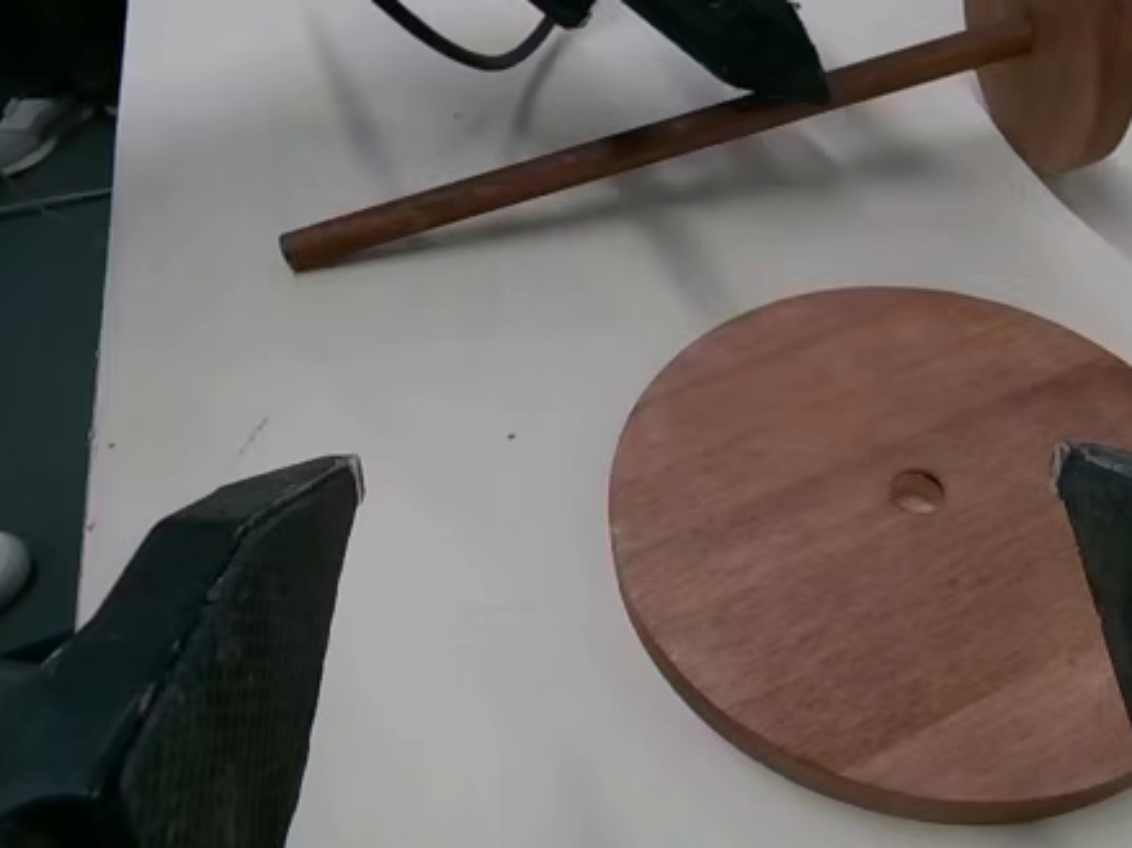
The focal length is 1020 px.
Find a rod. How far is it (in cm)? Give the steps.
Location: (313, 248)
Edges: (284, 257), (1029, 30)
Apparent size = √((1029 - 284)² + (257 - 30)²) = 779 px
Actual size ≈ 24.0 cm
Distance from the camera = focal length · actual size / apparent size = 1020 · 24.0 / 779 = 31.4 cm
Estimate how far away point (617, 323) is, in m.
0.291
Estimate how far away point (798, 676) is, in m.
0.202
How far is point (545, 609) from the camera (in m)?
0.230
